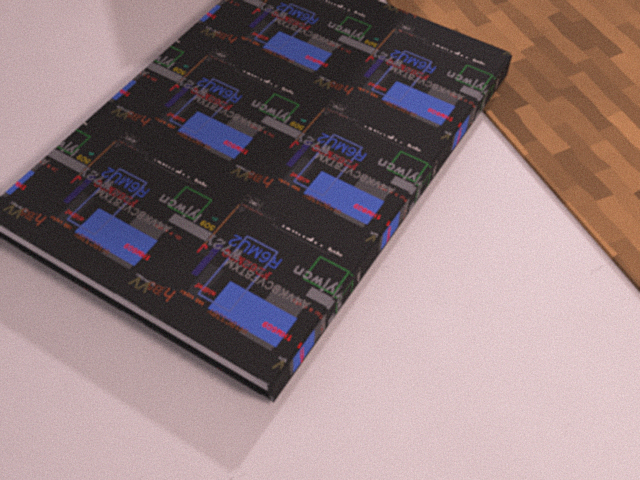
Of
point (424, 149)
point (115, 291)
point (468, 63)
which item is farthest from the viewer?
point (468, 63)

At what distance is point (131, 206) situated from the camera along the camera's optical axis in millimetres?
277

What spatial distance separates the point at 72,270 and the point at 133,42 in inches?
5.02

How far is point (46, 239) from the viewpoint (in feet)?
0.879

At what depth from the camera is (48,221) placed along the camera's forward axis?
0.273m

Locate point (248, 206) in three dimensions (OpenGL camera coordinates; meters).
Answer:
(-0.025, 0.012, -0.278)

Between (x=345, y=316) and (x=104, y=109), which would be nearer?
(x=345, y=316)

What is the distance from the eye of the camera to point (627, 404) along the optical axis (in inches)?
9.84

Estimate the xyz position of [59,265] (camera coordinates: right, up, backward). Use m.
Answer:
(-0.091, -0.009, -0.274)

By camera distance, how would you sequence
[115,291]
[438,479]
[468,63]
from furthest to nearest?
[468,63] > [115,291] > [438,479]

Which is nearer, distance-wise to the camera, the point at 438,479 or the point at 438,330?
the point at 438,479

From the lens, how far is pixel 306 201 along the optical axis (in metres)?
0.279

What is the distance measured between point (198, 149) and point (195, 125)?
1.3 centimetres

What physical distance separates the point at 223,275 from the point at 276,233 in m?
0.025

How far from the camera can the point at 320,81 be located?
0.316 meters

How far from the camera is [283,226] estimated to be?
27.3 cm

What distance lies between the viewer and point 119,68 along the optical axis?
0.340 meters

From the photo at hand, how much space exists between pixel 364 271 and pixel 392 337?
25mm

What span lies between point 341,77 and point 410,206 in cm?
6.5

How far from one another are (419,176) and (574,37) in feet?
0.404

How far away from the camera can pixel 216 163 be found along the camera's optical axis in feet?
0.949

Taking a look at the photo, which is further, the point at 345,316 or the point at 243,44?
the point at 243,44

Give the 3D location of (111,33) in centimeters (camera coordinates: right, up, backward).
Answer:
(-9.5, 9.4, -35.4)
